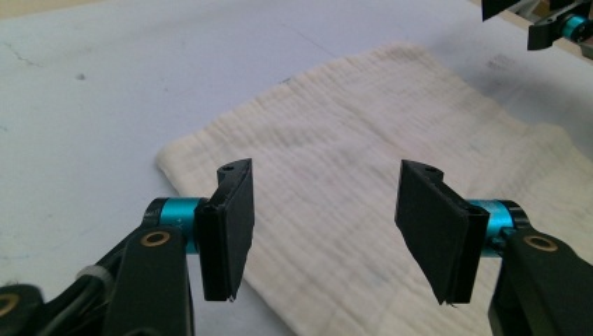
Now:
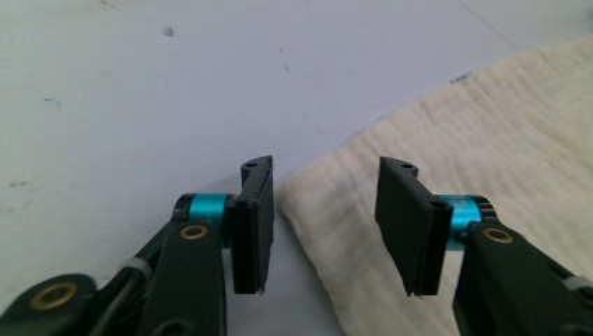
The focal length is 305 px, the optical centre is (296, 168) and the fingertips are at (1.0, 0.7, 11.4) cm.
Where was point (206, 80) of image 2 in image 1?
[109, 103]
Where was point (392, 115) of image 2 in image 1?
[234, 107]
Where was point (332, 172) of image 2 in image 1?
[190, 142]
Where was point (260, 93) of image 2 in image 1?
[147, 106]
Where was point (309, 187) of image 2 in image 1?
[176, 152]
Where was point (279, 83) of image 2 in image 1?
[160, 99]
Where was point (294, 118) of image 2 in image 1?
[168, 116]
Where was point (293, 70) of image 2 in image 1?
[170, 91]
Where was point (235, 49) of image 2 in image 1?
[130, 82]
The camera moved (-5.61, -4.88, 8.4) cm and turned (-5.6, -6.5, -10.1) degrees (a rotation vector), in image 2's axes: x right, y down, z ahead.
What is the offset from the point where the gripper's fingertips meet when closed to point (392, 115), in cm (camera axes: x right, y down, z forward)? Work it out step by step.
Match in image 1: (234, 107)
Lens distortion: small
With the camera's turn undone = (234, 107) rotated by (5.6, 6.5, 10.1) degrees = (282, 69)
Parallax in x = 282 - 392 = -110 px
Pixels from centre = 282 - 296 = -14 px
Depth = (focal length * move right - pixels from centre * move ahead) / parallax = (305 * (-5.61) - (-14) * 8.4) / (-110) = (-1711.05 - (-117.6)) / (-110) = -1593.45 / (-110) = 14.5 cm
Right of the camera = (x - centre x) * depth / focal length = (392 - 296) * 14.5 / 305 = 4.6 cm
Down from the camera = (y - centre y) * depth / focal length = (115 - 168) * 14.5 / 305 = -2.5 cm
From the fingertips = (right, down, depth) - fingertips = (4.6, -2.5, 14.5) - (1.0, 0.7, 11.4) = (3.6, -3.2, 3.1) cm
Is that point where the fingertips would close? no
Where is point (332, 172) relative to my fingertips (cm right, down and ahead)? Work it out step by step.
Match in image 1: (190, 142)
Lens distortion: small
With the camera's turn undone = (190, 142) rotated by (5.6, 6.5, 10.1) degrees = (235, 98)
Parallax in x = 235 - 332 = -97 px
Pixels from centre = 235 - 296 = -61 px
Depth = (focal length * move right - pixels from centre * move ahead) / parallax = (305 * (-5.61) - (-61) * 8.4) / (-97) = (-1711.05 - (-512.4)) / (-97) = -1198.65 / (-97) = 12.4 cm
Right of the camera = (x - centre x) * depth / focal length = (332 - 296) * 12.4 / 305 = 1.5 cm
Down from the camera = (y - centre y) * depth / focal length = (172 - 168) * 12.4 / 305 = 0.2 cm
From the fingertips = (right, down, depth) - fingertips = (1.5, 0.2, 12.4) - (1.0, 0.7, 11.4) = (0.5, -0.5, 1.0) cm
Is that point where the fingertips would close? maybe
